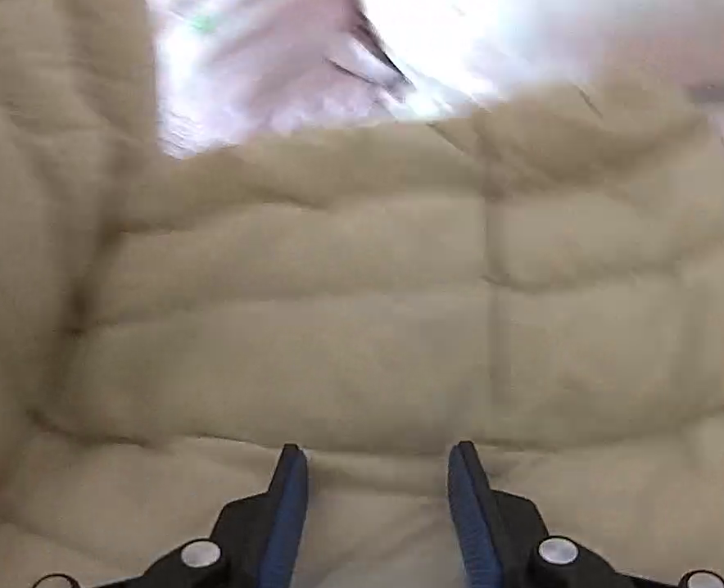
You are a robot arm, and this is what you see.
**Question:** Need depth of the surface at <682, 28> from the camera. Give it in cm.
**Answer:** It's roughly 27.9 cm from the lens.

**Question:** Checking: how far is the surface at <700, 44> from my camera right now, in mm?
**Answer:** 284 mm from the camera.

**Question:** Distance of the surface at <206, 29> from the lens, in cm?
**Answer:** I'd say 37.7 cm.

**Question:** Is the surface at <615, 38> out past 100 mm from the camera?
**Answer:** yes

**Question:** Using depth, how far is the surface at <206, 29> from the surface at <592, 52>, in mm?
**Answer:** Approximately 313 mm.

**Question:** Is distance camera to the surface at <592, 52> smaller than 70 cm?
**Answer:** yes

